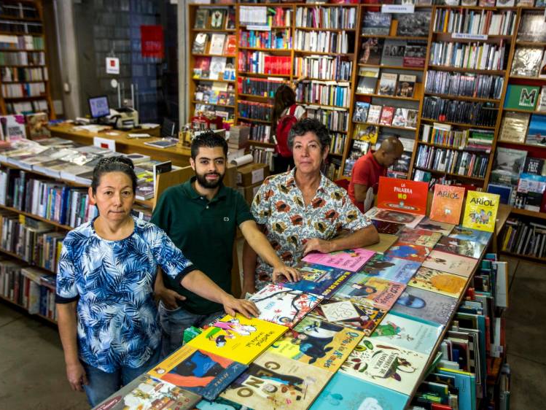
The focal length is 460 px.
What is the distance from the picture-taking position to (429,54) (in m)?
5.68

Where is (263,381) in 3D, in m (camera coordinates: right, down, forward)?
(-0.03, 0.52, 1.37)

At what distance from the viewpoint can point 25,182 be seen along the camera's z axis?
392cm

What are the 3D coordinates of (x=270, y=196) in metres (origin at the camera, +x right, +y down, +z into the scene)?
(-0.02, -0.04, 2.46)

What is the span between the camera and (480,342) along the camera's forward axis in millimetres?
1876

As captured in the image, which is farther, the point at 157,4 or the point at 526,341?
the point at 157,4

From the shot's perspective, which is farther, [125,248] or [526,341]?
[526,341]

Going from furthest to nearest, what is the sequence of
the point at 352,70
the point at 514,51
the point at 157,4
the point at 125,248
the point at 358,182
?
the point at 157,4 > the point at 352,70 > the point at 514,51 > the point at 358,182 > the point at 125,248

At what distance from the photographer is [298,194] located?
2423 mm

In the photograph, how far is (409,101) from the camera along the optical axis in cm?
622

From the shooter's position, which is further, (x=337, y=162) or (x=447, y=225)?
(x=337, y=162)

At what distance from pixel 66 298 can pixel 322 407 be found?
1179 mm

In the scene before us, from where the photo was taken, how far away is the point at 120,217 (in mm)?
1858

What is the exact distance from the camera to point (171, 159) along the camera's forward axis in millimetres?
5056

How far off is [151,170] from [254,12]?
155 inches

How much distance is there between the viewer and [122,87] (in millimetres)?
8890

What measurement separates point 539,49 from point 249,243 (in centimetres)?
467

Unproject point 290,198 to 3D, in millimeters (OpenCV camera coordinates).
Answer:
(92, -36, 2429)

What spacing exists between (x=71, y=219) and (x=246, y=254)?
1.88 m

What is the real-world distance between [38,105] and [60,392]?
6.94m

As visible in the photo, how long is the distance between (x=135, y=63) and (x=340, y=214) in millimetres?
7391

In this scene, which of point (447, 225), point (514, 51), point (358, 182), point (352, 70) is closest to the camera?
point (447, 225)

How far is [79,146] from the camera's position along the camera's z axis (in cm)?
453
